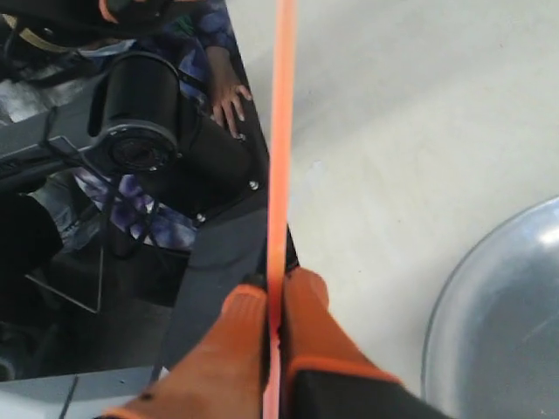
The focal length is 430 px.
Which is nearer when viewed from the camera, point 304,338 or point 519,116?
point 304,338

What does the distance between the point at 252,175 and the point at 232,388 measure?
39.5 cm

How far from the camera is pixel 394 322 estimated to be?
1.068 feet

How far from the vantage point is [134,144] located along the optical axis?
0.361m

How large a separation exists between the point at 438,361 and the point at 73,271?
7.237 ft

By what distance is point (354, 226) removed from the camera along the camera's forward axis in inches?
15.11

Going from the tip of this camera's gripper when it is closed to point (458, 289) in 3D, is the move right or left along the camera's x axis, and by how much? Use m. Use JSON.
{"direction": "right", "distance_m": 0.125}

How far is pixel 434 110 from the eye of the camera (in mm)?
394

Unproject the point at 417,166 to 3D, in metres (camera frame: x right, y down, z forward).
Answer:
(0.122, -0.022, 0.376)

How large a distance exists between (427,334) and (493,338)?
0.134ft

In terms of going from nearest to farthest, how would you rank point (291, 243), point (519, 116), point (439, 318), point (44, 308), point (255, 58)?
point (439, 318) < point (519, 116) < point (291, 243) < point (255, 58) < point (44, 308)

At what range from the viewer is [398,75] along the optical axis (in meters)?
0.437

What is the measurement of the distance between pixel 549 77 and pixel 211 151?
0.297 meters

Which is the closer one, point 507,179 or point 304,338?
point 304,338

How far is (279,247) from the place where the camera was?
10.7 centimetres

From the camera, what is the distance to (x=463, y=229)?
32.9 cm

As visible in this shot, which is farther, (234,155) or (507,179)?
(234,155)

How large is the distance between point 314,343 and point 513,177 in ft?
0.992

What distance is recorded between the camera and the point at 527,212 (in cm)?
29.3

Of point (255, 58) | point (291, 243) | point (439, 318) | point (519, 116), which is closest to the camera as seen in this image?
point (439, 318)

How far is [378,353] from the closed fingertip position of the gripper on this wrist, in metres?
0.232

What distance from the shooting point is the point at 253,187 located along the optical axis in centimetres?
45.1

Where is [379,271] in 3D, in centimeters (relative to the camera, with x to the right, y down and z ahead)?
(8.2, 6.4, 35.1)

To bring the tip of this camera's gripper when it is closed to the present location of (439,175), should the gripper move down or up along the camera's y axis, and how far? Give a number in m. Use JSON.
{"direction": "up", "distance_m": 0.046}

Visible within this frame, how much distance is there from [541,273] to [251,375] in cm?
27.7

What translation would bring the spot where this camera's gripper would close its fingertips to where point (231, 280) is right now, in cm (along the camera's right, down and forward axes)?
(-4.6, 5.7, 31.2)

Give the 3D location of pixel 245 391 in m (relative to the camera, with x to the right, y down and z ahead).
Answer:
(-0.005, 0.030, 0.065)
